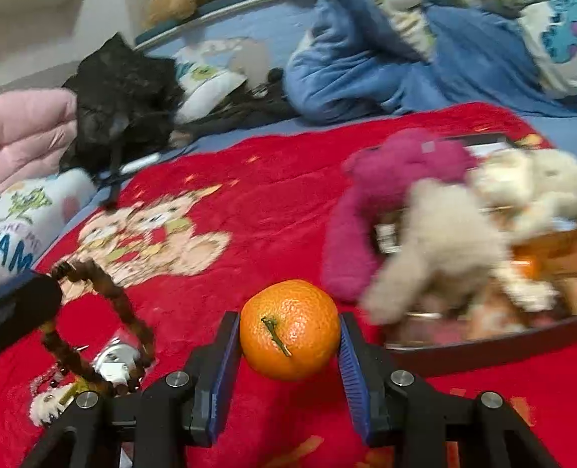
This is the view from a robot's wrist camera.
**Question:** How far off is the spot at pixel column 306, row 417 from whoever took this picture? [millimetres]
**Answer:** 162 millimetres

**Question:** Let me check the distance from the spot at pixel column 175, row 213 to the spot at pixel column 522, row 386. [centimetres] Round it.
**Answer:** 49 centimetres

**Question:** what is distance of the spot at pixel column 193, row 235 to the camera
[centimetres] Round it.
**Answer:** 40 centimetres

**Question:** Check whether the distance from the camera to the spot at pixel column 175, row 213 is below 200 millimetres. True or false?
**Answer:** False

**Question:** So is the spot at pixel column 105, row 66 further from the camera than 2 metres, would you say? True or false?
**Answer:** False

